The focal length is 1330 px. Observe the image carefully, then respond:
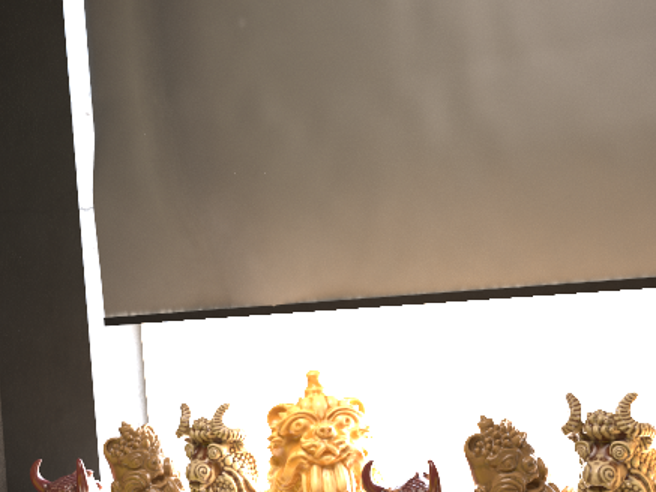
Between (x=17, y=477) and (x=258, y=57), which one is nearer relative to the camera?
(x=258, y=57)

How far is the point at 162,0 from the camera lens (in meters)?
4.28

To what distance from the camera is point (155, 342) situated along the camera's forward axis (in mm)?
4721

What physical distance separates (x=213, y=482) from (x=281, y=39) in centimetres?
139

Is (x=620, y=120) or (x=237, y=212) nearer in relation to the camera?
(x=620, y=120)

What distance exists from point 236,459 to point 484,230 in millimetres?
944

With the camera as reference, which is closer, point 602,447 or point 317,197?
point 602,447

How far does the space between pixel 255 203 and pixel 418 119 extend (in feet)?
1.95

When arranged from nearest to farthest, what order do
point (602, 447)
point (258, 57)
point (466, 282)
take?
point (602, 447) < point (466, 282) < point (258, 57)

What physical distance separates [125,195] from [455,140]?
3.97 feet

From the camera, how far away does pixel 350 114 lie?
395 cm

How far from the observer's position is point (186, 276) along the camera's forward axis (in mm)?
4284

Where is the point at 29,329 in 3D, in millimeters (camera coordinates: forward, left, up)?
(4636, 1048, -291)

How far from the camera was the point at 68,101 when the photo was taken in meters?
4.51

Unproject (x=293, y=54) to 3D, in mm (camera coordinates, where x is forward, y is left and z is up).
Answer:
(4042, 106, 587)

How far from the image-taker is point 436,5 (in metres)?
3.81

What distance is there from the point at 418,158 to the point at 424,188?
0.09 metres

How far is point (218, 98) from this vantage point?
417cm

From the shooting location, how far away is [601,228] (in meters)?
3.58

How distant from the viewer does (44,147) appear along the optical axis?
4577 millimetres

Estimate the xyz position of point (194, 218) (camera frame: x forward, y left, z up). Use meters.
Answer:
(4.27, 0.43, 0.09)

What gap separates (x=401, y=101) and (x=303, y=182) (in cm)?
40

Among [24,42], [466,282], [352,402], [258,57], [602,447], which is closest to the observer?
[602,447]
